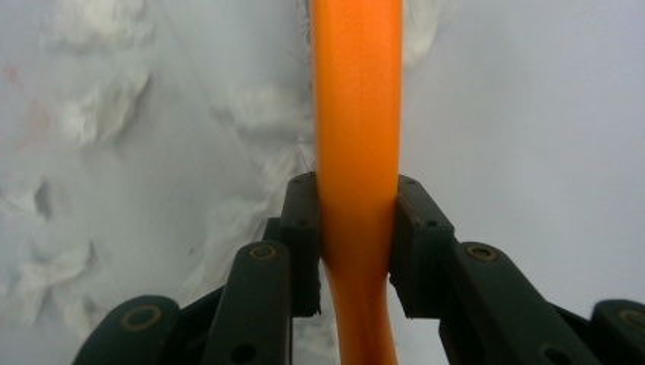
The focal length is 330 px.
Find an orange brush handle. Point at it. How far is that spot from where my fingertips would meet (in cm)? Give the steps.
Where the fingertips would meet: pixel (348, 201), depth ~ 11.2 cm
Orange brush handle: pixel (355, 25), depth ~ 7.7 cm
Forward = object depth - fingertip depth = 7.7 - 11.2 = -3.5 cm
Right of the fingertips ~ -0.1 cm
Down from the fingertips ~ -4.3 cm
Straight-line distance = sqrt(forward**2 + right**2 + down**2) = sqrt((-3.5)**2 + (-0.1)**2 + (-4.3)**2) = 5.5 cm
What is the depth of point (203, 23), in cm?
18.4
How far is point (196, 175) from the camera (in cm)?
18.1
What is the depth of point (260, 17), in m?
0.183
